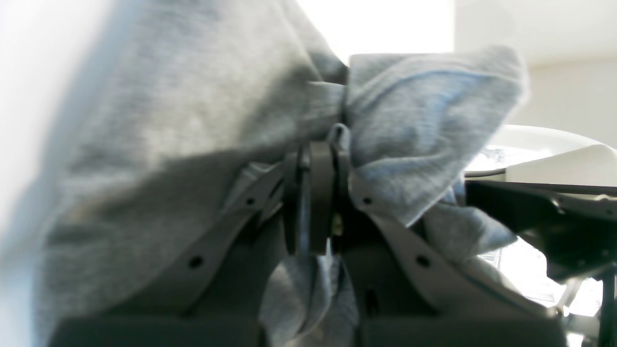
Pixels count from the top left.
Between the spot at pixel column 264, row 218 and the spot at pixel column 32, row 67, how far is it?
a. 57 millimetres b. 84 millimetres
b. 84 millimetres
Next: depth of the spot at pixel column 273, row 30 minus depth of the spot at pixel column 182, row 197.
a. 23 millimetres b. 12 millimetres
a. 23 millimetres
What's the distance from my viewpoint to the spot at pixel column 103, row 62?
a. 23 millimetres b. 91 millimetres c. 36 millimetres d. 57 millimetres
b. 91 millimetres
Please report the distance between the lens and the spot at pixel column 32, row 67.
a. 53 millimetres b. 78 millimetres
b. 78 millimetres
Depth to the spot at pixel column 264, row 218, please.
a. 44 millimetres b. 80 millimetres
b. 80 millimetres
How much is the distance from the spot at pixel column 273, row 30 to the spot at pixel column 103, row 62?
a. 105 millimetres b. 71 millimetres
b. 71 millimetres
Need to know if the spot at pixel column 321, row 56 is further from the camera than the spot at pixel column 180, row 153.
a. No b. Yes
b. Yes
